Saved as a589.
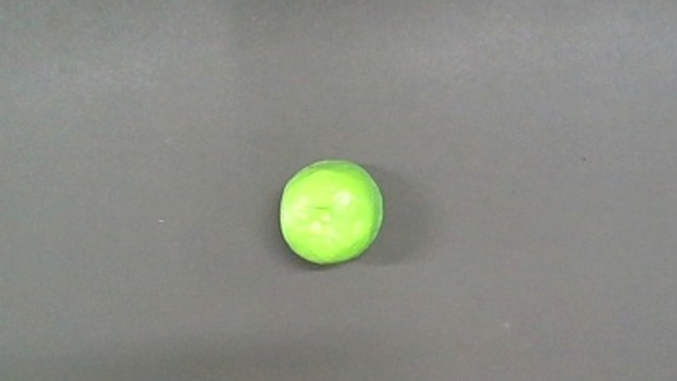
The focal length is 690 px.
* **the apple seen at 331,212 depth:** 481 millimetres
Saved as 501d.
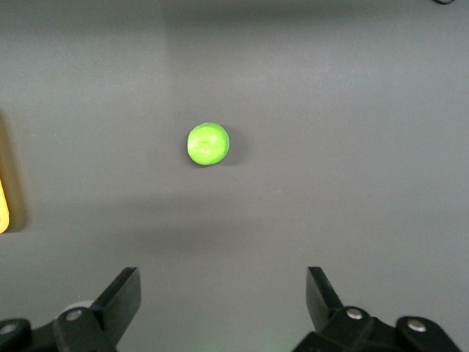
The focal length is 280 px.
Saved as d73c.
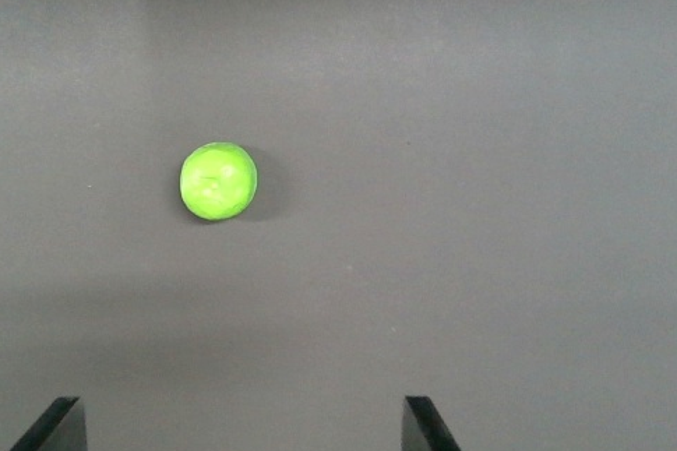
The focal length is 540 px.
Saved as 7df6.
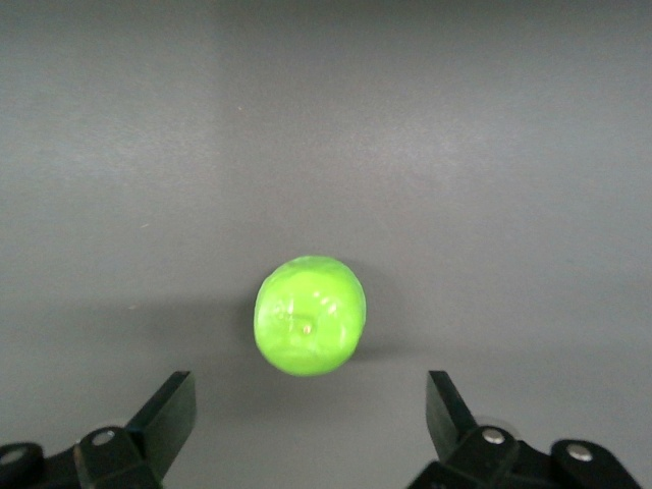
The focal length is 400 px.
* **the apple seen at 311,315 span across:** 68 millimetres
